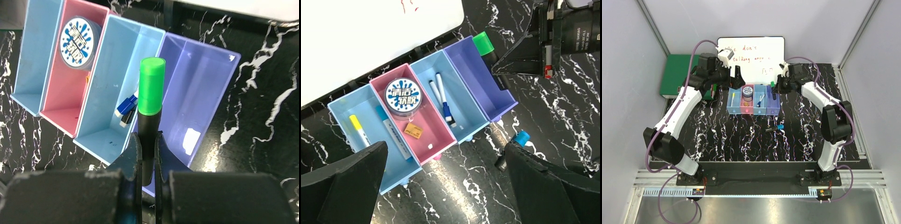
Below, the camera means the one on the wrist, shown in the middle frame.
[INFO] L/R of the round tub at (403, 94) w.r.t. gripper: Left.
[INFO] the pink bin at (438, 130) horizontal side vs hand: Left.
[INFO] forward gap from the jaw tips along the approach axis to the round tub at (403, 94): 17.7 cm.
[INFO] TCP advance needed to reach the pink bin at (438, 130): 16.6 cm.
